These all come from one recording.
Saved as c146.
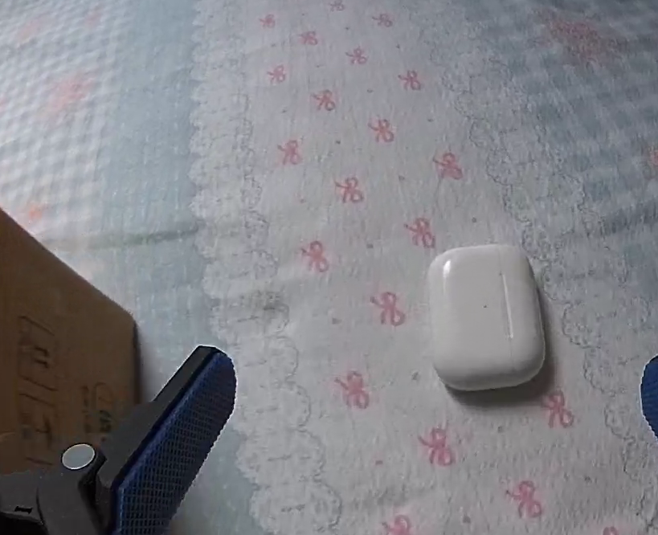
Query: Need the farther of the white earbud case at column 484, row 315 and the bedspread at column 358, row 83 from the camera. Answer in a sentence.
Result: Comparing how far the white earbud case at column 484, row 315 and the bedspread at column 358, row 83 are from the camera, the farther is the bedspread.
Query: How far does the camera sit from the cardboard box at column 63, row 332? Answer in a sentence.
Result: Looking through the camera, the cardboard box at column 63, row 332 is about 169 millimeters away.
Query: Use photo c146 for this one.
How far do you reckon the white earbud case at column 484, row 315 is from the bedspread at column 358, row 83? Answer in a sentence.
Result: The straight-line distance between the white earbud case at column 484, row 315 and the bedspread at column 358, row 83 is 146 millimeters.
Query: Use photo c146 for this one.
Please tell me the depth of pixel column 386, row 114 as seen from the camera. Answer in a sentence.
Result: Pixel column 386, row 114 lies at roughly 237 millimeters from the camera.
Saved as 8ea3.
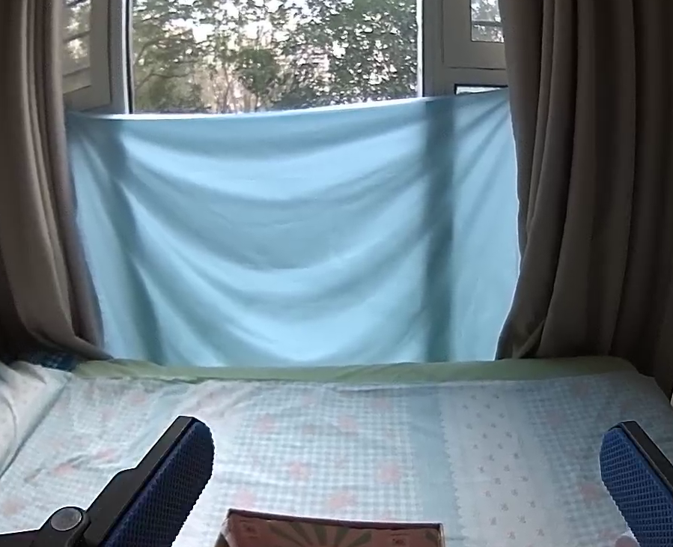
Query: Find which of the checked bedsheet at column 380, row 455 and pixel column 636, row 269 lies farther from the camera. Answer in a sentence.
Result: Of the checked bedsheet at column 380, row 455 and pixel column 636, row 269, the one with the larger depth is pixel column 636, row 269.
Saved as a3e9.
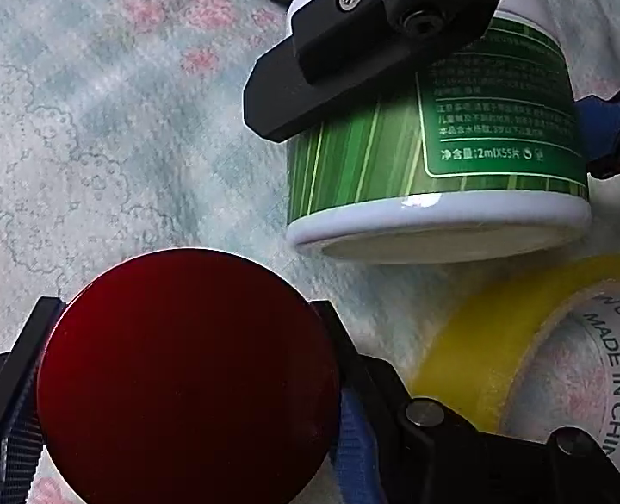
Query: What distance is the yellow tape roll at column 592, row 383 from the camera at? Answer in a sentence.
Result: By my estimate, the yellow tape roll at column 592, row 383 is 156 millimeters from the camera.
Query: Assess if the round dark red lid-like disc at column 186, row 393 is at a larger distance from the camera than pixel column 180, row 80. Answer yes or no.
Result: no
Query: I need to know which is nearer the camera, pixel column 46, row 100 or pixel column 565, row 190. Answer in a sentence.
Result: Comparing pixel column 46, row 100 with pixel column 565, row 190, the nearer to the camera is pixel column 565, row 190.
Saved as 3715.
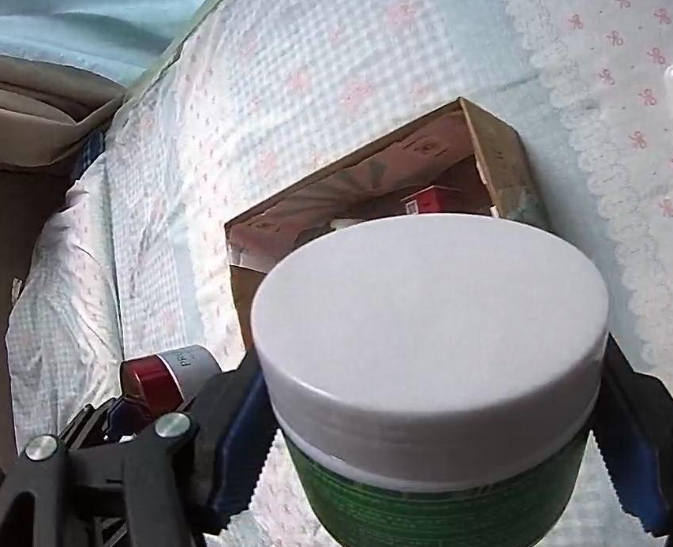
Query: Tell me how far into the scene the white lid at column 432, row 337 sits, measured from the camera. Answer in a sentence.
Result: The distance from the camera to the white lid at column 432, row 337 is 79 millimeters.
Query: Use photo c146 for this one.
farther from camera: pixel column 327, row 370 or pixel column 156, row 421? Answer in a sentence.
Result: Comparing pixel column 327, row 370 with pixel column 156, row 421, the object at greater depth is pixel column 327, row 370.
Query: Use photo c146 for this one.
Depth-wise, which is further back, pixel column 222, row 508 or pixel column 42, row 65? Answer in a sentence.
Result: Between pixel column 222, row 508 and pixel column 42, row 65, the more distant from the lens is pixel column 42, row 65.
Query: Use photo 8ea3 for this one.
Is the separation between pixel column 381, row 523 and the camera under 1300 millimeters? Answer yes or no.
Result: yes
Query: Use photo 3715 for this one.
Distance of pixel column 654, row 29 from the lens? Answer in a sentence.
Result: The range from the camera to pixel column 654, row 29 is 283 millimeters.
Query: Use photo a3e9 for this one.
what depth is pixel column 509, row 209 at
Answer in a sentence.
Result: Pixel column 509, row 209 appears at a camera distance of 82 millimeters.
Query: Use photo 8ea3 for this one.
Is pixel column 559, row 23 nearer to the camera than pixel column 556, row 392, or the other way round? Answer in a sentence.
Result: Measured from the camera, the closer of pixel column 556, row 392 and pixel column 559, row 23 is pixel column 559, row 23.
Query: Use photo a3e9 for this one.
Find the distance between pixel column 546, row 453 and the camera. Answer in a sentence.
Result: Along the camera's viewing axis, pixel column 546, row 453 is 79 millimeters out.
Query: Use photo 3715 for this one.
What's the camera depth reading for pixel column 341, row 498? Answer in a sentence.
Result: By my estimate, pixel column 341, row 498 is 85 millimeters from the camera.
